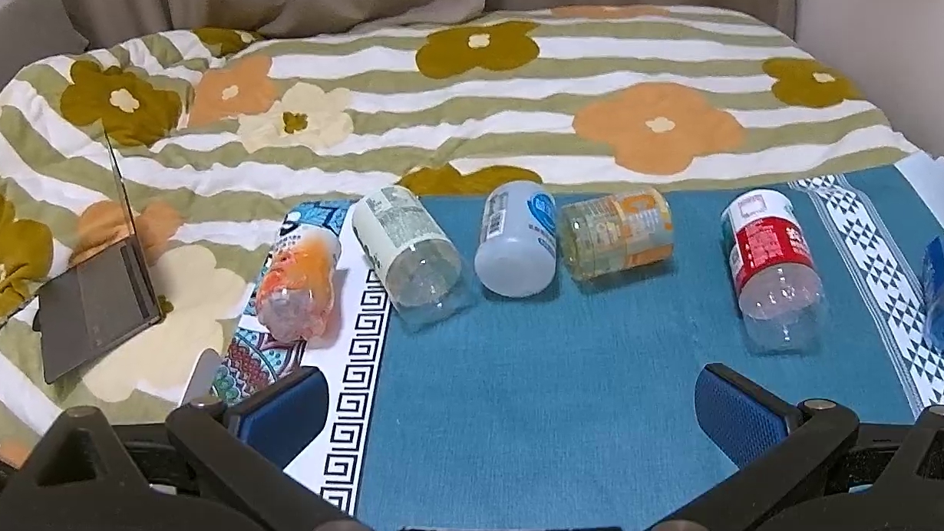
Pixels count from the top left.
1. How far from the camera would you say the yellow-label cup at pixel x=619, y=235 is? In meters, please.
Depth: 0.42 meters.
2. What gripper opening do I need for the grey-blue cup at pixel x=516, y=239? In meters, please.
The grey-blue cup at pixel x=516, y=239: about 0.06 meters.
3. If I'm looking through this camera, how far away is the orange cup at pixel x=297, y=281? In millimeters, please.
That's 395 millimeters.
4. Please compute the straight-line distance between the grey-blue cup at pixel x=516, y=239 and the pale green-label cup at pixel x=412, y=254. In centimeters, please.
Around 8 centimeters.
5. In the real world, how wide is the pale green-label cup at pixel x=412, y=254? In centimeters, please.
I'd say 6 centimeters.
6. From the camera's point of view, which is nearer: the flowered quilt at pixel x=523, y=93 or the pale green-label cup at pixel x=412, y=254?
Looks like the pale green-label cup.
